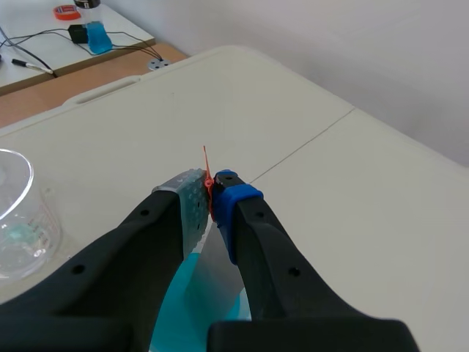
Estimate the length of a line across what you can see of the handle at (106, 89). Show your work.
Physical size ~ 12.3 cm
Opposite edges: (63, 105), (140, 77)
Size in the image = sqrt((140 - 63)**2 + (105 - 77)**2) = 82 px
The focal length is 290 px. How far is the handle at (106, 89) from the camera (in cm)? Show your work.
Depth = focal length * physical size / size in the image = 290 * 12.3 / 82 = 43.5 cm
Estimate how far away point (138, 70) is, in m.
0.867
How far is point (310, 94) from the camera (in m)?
0.454
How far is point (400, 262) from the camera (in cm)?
28.7
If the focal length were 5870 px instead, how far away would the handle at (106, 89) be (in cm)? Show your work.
Depth = focal length * physical size / size in the image = 5870 * 12.3 / 82 = 880.5 cm
